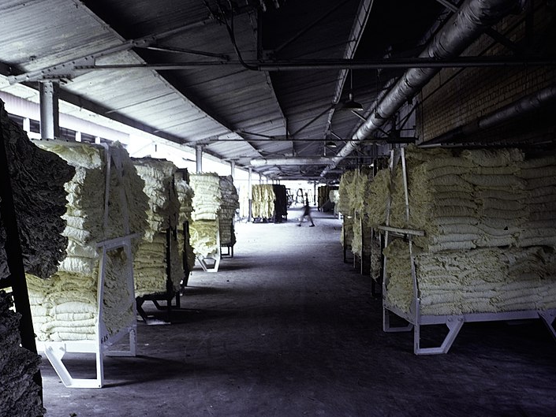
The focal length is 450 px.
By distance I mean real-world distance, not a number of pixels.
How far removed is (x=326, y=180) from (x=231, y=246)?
35092mm

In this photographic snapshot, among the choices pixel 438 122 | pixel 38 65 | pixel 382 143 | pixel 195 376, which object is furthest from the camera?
pixel 382 143

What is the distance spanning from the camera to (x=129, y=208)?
17.0ft

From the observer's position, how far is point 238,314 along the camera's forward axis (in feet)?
24.1

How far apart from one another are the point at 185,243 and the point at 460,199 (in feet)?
17.0

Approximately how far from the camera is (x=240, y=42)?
7.80 metres

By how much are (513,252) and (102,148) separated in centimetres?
478

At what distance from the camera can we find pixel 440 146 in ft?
18.2

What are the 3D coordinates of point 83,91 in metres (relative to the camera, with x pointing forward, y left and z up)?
(8.19, 3.56, 2.14)

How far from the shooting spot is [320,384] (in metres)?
4.54

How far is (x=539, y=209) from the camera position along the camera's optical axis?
5.35 m

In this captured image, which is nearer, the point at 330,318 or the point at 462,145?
the point at 462,145

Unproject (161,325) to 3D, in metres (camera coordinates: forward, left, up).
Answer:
(6.84, 1.78, -1.78)

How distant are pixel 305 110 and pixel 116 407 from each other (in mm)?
12503

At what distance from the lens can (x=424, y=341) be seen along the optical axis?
5935mm

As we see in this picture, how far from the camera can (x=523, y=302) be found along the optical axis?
544 cm

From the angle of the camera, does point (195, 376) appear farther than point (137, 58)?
No

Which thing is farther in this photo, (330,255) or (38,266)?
(330,255)

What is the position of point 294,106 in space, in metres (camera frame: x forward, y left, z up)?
(14.04, -0.51, 3.20)

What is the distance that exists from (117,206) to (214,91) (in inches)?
241

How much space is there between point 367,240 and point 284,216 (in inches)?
862

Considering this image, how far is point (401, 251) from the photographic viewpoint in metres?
5.73

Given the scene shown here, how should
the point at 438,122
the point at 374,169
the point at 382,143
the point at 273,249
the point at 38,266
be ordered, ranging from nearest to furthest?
the point at 38,266, the point at 374,169, the point at 438,122, the point at 273,249, the point at 382,143
